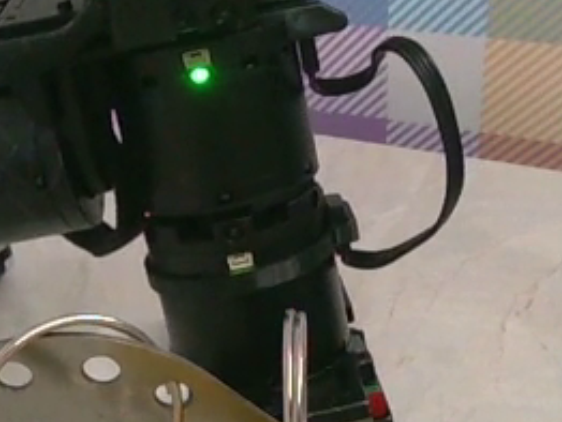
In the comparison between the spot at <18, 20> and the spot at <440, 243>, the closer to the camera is the spot at <18, 20>.
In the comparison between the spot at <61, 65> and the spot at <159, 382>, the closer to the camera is the spot at <159, 382>.
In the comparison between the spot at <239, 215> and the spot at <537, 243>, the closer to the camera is the spot at <239, 215>.
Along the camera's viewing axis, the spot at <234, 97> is 0.223 metres out.
